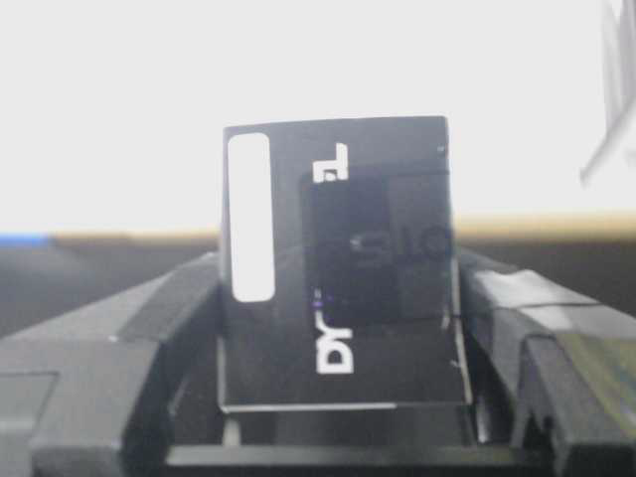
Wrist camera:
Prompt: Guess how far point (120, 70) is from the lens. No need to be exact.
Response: ~0.24 meters

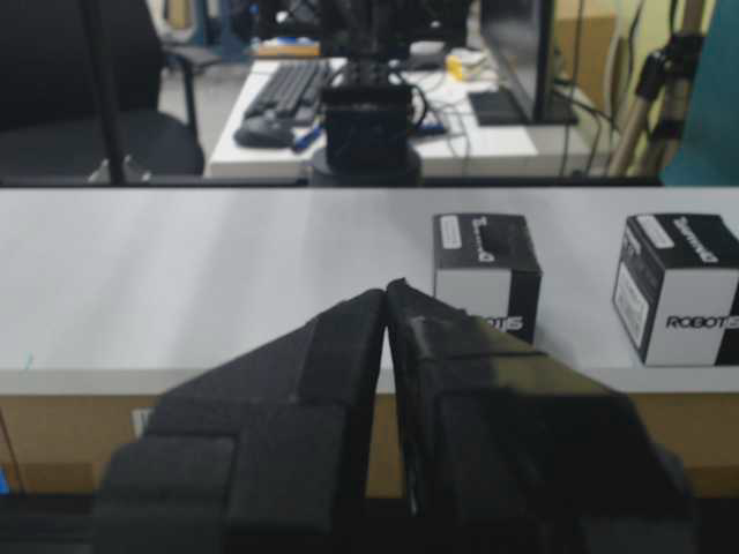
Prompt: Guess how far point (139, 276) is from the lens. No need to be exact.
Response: ~0.44 meters

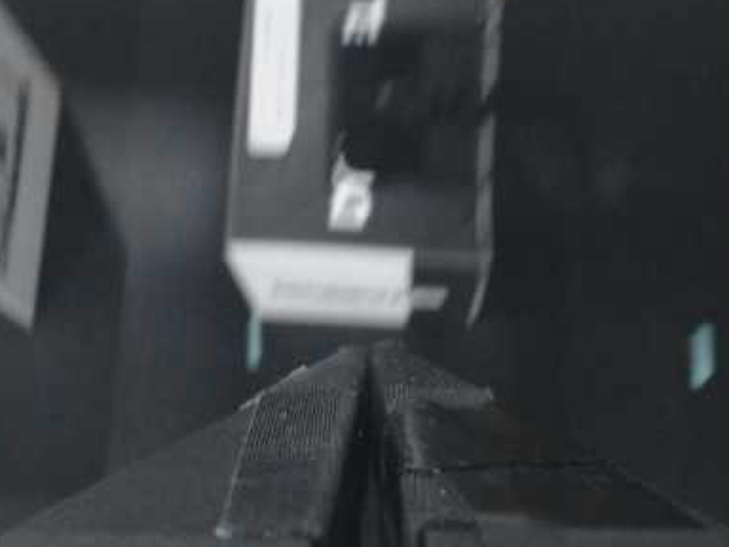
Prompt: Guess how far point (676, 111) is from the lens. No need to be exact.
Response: ~0.29 meters

